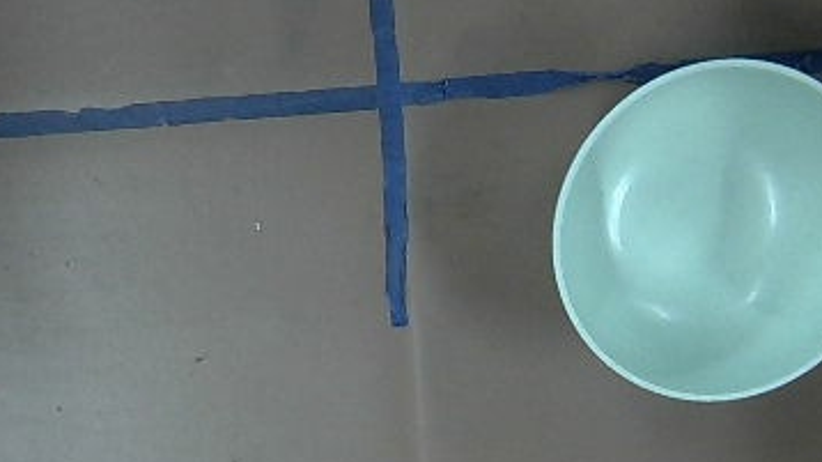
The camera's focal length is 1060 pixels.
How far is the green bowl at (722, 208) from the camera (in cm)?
42.3
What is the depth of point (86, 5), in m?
0.440
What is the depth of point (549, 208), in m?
0.467
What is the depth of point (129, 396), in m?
0.481
